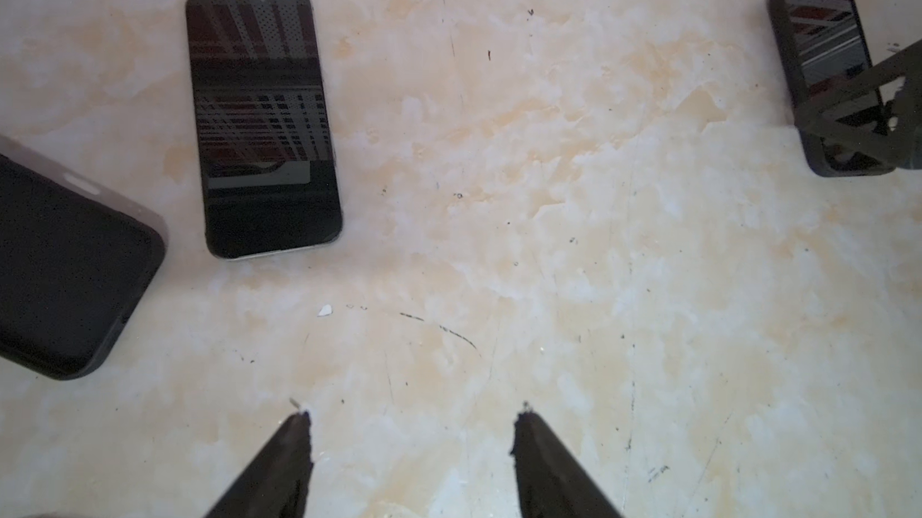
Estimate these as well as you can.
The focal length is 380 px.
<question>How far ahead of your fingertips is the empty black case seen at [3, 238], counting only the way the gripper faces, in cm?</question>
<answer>About 10.0 cm along the axis.</answer>
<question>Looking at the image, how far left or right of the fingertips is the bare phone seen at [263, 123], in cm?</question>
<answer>Something like 8.0 cm to the left.</answer>
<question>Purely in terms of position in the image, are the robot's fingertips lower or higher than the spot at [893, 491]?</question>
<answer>The robot's fingertips are higher in the image.</answer>
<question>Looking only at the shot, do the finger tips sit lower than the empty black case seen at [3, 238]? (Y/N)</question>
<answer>Y.</answer>
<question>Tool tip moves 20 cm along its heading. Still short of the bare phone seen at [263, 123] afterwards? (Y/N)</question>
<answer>N.</answer>
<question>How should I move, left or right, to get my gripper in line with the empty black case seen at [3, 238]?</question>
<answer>Hmm, left.</answer>
